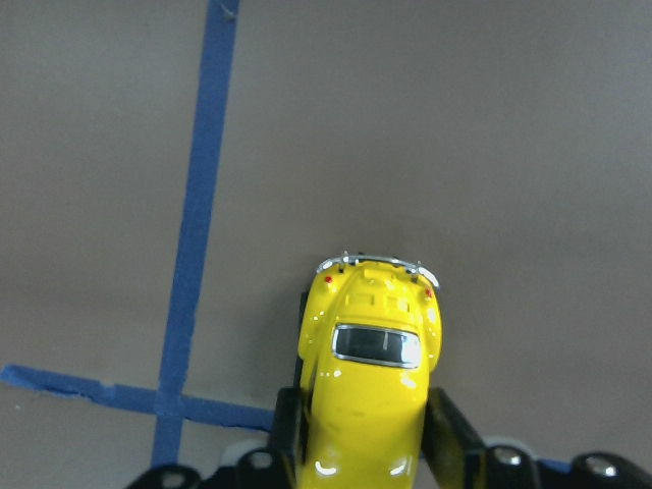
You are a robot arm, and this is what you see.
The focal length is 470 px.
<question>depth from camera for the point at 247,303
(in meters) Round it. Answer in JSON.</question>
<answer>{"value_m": 0.17}</answer>
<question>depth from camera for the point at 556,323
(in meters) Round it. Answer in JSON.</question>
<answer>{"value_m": 0.17}</answer>
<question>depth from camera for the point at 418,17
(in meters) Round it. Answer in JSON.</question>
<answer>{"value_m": 0.16}</answer>
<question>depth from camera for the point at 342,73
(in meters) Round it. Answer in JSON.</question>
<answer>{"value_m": 0.16}</answer>
